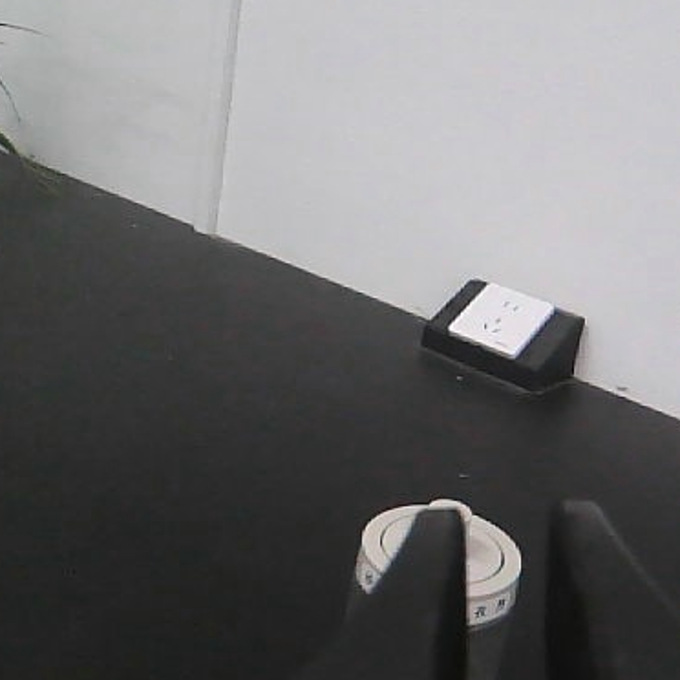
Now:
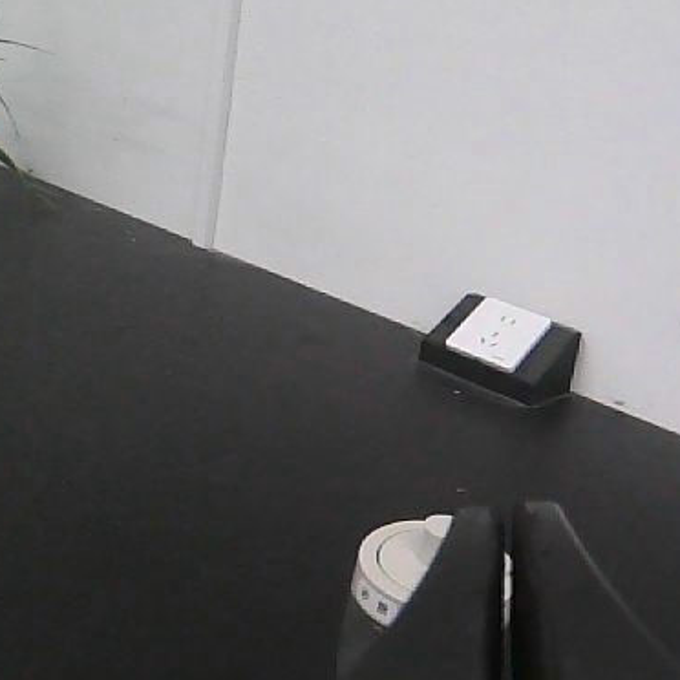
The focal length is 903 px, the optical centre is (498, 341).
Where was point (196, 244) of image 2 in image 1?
[198, 230]
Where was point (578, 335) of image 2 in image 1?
[581, 321]
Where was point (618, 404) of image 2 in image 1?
[620, 390]
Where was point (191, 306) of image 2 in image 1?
[192, 291]
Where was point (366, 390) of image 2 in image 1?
[368, 376]
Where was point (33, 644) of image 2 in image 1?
[36, 627]
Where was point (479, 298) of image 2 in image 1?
[482, 284]
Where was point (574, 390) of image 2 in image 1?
[577, 376]
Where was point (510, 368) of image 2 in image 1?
[513, 354]
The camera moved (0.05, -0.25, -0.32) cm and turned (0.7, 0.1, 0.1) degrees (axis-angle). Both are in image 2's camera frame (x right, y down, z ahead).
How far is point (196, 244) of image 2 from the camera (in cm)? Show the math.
In image 1: (198, 230)
Lens distortion: small
Corrected for the turn = (198, 230) rotated by (-0.7, -0.1, -0.1) degrees = (196, 242)
Disparity in y = 242 - 244 = -2 px, too small to triangulate
Depth ≈ 125.4 cm
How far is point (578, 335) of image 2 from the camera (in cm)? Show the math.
In image 1: (581, 321)
Lens distortion: small
Corrected for the turn = (581, 321) rotated by (-0.7, -0.1, -0.1) degrees = (579, 332)
Disparity in y = 332 - 335 = -3 px, too small to triangulate
Depth ≈ 97.2 cm
